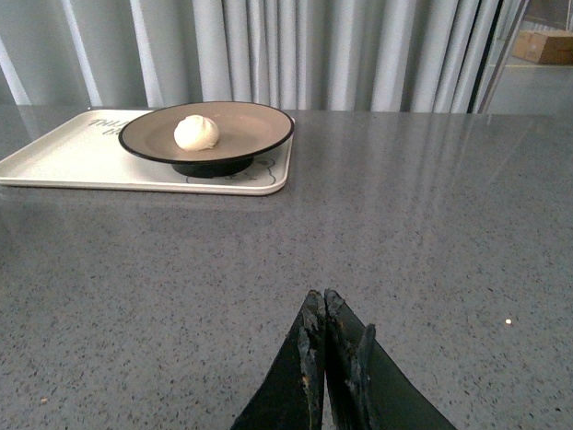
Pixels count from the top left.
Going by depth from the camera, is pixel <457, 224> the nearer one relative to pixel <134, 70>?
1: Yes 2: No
1
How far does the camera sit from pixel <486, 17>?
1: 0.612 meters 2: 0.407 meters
1
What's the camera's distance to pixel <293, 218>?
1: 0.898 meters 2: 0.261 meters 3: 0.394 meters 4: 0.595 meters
3
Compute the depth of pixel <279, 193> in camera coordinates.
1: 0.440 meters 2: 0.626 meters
1
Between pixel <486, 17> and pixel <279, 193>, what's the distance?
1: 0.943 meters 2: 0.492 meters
2
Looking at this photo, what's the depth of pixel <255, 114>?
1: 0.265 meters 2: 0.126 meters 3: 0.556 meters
3
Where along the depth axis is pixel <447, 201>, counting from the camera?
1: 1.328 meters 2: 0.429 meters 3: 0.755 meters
2
